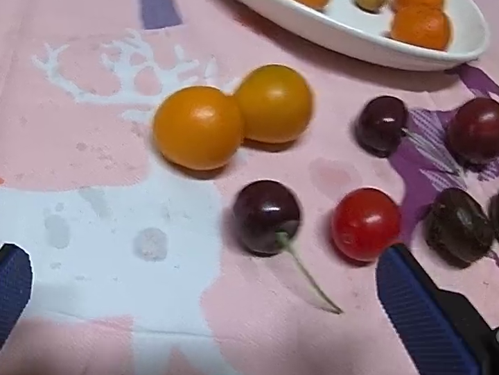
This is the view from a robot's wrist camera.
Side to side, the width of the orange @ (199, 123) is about 3.6 cm.
